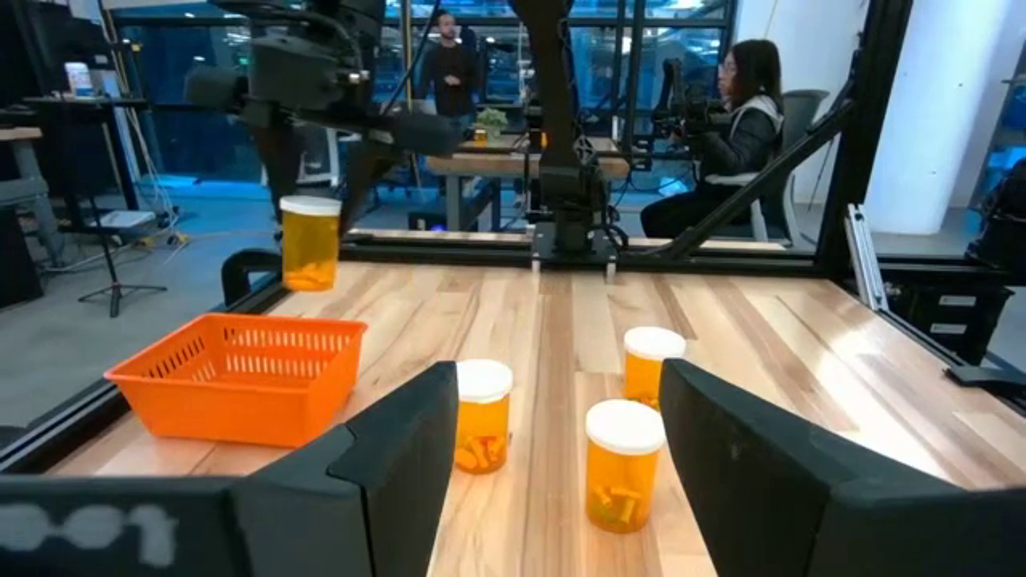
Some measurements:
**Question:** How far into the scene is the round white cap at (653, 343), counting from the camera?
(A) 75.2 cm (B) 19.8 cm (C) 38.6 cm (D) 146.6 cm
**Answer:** C

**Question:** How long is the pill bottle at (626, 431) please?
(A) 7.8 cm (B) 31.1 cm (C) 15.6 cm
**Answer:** A

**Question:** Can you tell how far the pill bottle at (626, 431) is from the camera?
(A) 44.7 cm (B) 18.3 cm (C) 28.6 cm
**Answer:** C

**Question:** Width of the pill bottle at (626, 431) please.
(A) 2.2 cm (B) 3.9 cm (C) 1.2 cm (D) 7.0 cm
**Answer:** B

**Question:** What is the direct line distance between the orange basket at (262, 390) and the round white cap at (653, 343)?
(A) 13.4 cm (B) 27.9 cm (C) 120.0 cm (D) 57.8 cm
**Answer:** B

